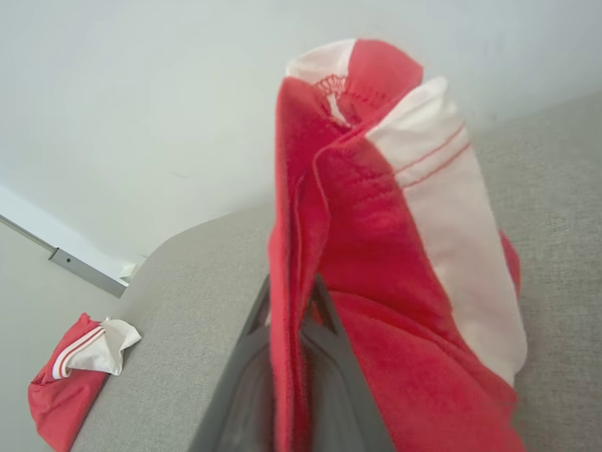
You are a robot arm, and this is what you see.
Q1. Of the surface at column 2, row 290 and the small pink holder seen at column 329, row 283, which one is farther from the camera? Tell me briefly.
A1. The camera can't see the small pink holder from here.

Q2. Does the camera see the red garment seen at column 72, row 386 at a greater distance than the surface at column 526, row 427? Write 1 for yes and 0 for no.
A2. 1

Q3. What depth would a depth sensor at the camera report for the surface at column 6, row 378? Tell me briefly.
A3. Roughly 85.7 cm.

